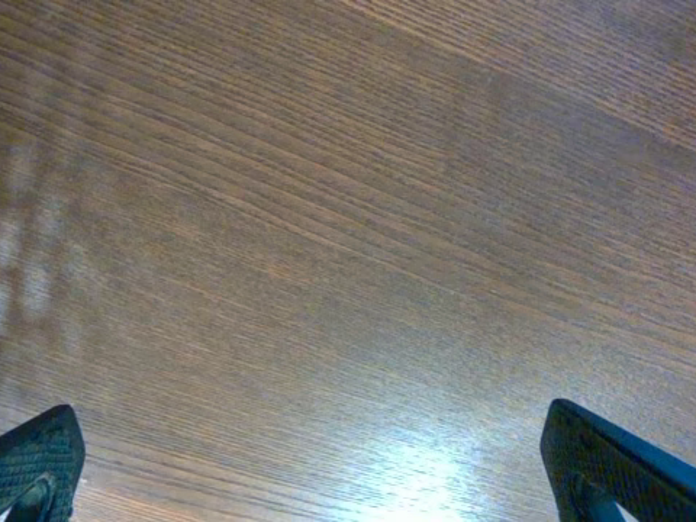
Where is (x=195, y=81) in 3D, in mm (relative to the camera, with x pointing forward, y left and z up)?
(212, 71, 83)

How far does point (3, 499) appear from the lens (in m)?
0.068

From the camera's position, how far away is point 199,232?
22.8 cm

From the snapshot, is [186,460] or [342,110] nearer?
[342,110]

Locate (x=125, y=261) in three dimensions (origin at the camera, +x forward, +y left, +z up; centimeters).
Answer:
(22.8, 11.2, 0.0)

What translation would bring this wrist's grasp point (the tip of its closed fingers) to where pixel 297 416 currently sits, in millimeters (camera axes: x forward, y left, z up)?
(160, 20, -51)

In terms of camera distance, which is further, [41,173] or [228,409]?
[228,409]

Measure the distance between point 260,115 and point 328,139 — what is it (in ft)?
0.111

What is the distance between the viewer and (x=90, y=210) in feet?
0.726

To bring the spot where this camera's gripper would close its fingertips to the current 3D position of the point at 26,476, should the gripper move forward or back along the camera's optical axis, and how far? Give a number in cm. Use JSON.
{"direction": "back", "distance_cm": 2.2}

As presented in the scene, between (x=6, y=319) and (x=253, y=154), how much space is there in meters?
0.155

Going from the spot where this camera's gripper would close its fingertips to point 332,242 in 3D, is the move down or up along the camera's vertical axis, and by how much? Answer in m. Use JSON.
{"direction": "up", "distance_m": 0.043}

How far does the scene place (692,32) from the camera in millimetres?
225

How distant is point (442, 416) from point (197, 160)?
186mm

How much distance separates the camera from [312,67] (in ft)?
0.706

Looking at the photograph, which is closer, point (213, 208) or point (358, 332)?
point (213, 208)

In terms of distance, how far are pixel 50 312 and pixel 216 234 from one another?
0.097 m

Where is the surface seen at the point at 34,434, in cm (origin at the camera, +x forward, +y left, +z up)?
(7.5, 5.3, -2.9)

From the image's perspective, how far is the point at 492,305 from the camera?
0.248m

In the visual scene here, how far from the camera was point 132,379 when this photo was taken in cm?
24.2

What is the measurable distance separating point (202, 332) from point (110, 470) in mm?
100

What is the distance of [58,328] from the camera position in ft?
0.765

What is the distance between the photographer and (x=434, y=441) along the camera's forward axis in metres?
0.264

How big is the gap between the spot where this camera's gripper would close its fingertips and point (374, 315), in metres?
0.151

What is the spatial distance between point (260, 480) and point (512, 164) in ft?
0.707
